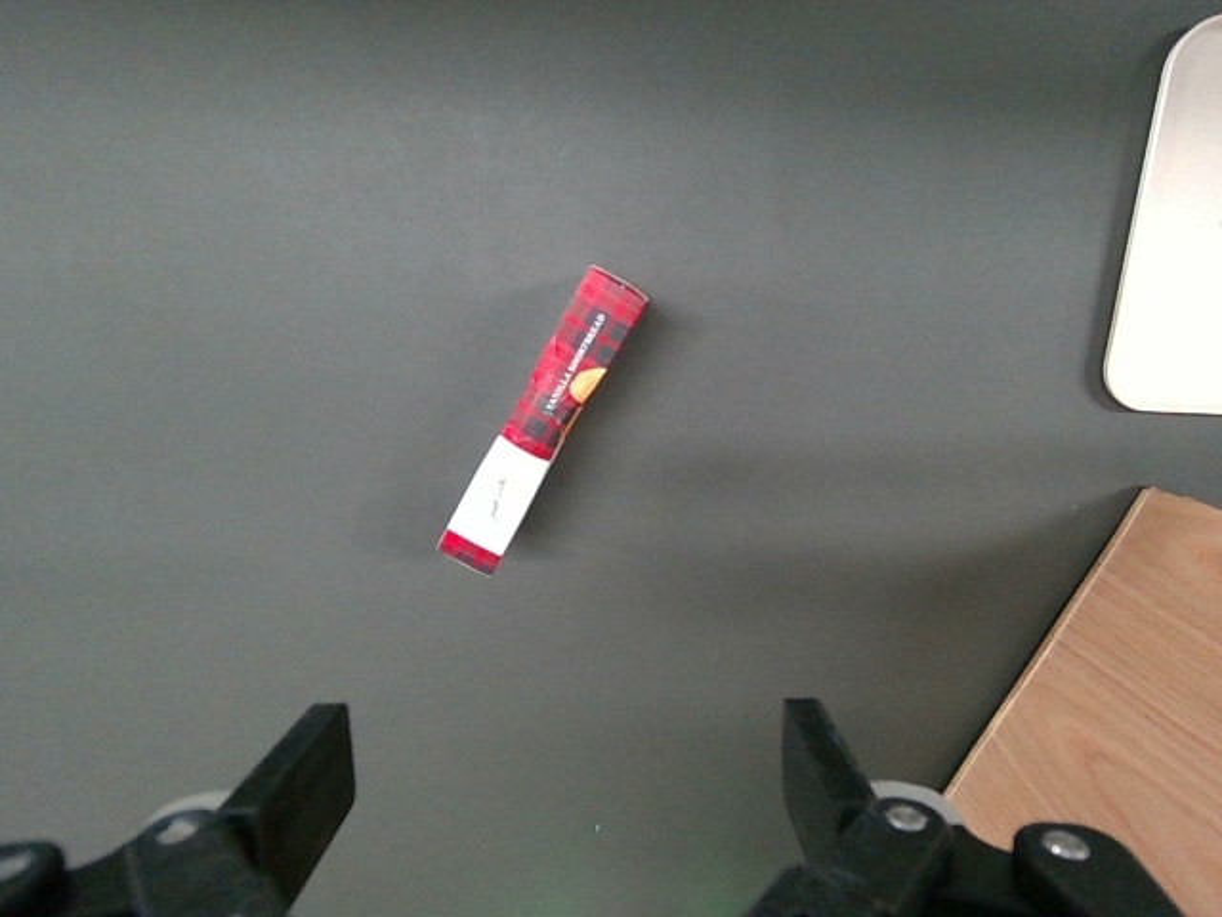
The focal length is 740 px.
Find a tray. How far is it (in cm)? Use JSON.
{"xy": [1169, 249], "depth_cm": 52.4}
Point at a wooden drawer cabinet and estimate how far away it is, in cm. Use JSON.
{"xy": [1108, 709], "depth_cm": 51.8}
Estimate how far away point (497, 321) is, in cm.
53.5
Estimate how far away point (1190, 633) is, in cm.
48.9
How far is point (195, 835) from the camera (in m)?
0.10
